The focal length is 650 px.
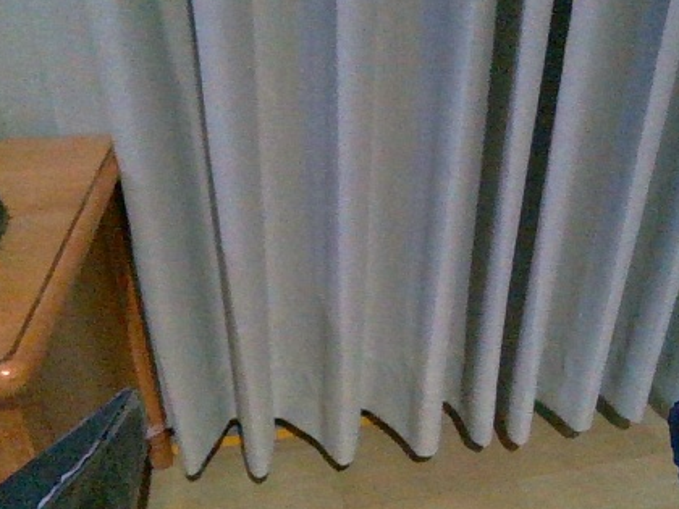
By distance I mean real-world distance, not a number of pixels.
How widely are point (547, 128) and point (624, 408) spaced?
0.51 meters

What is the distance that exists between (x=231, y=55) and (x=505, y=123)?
1.031ft

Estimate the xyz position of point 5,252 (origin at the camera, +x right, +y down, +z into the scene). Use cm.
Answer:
(-26.1, -0.1, 50.7)

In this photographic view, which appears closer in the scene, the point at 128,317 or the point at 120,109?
the point at 120,109

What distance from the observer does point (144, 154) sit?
677 mm

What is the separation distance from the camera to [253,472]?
37.81 inches

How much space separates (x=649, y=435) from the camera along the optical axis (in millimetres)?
1042

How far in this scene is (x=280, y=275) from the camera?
840 mm

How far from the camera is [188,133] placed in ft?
2.37

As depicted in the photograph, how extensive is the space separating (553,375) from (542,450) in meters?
0.12

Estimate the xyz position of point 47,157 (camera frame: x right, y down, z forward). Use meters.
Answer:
(-0.310, -0.103, 0.690)

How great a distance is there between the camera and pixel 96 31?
2.018 ft

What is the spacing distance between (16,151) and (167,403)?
39.2cm

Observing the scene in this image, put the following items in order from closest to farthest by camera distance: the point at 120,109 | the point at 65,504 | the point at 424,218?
1. the point at 65,504
2. the point at 120,109
3. the point at 424,218

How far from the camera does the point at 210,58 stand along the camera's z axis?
0.65m

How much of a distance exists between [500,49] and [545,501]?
638 millimetres

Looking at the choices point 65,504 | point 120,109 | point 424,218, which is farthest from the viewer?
point 424,218

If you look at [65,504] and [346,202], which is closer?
[65,504]

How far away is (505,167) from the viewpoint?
0.76 metres

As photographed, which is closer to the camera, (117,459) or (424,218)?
(117,459)

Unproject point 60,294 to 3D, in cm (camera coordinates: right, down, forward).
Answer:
(-20.5, 3.0, 47.5)

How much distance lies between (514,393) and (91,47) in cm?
72.1

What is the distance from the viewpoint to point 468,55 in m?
0.66
